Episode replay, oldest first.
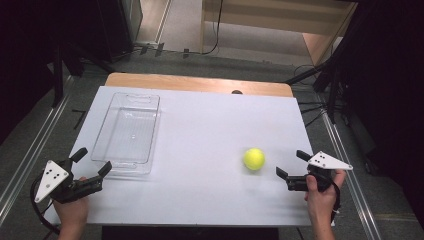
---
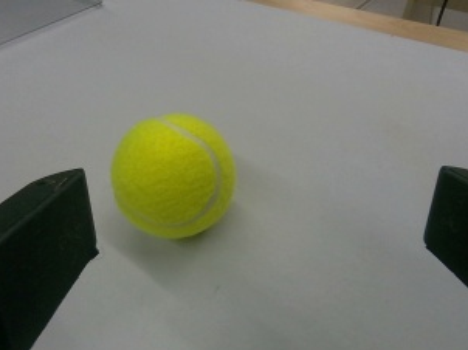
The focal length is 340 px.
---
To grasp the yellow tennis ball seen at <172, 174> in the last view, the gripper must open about 0.06 m.
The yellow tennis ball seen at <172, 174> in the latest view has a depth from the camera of 0.15 m.
